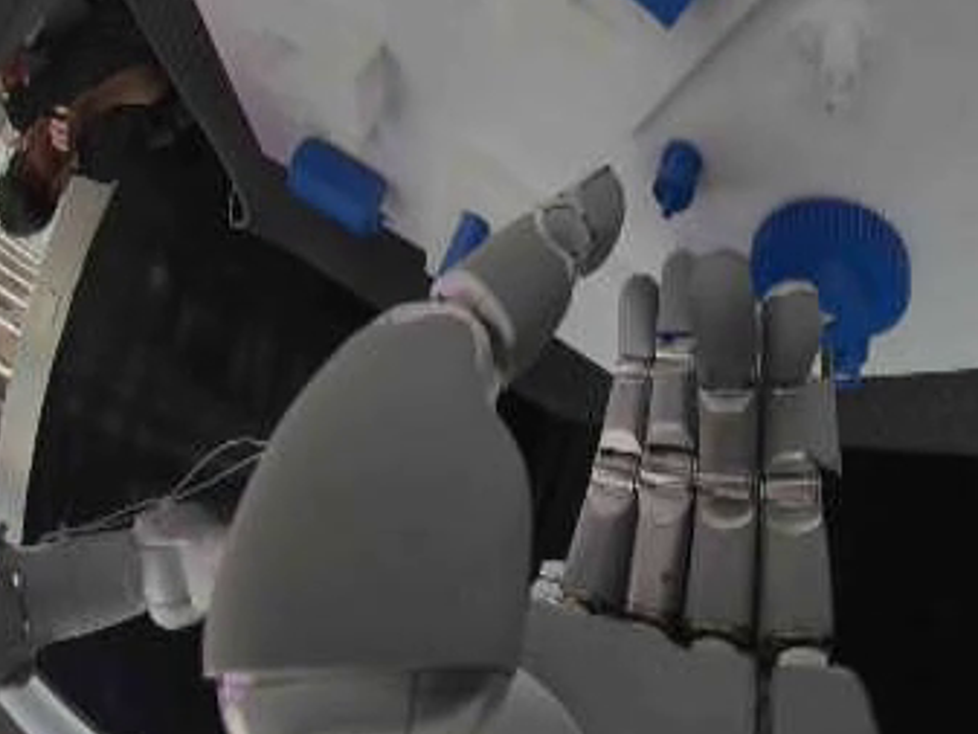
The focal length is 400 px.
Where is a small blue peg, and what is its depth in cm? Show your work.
Pixel: (677, 175)
Edge pixels: (667, 217), (686, 141)
Size in the image = √((686 − 667)² + (217 − 141)²) = 78 px
Physical size ≈ 2.2 cm
Depth = focal length × physical size / size in the image = 400 × 2.2 / 78 = 11.3 cm
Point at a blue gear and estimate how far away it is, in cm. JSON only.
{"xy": [828, 277], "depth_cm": 10.8}
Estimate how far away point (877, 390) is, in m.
0.18
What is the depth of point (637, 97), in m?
0.10
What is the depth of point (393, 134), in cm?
18.1
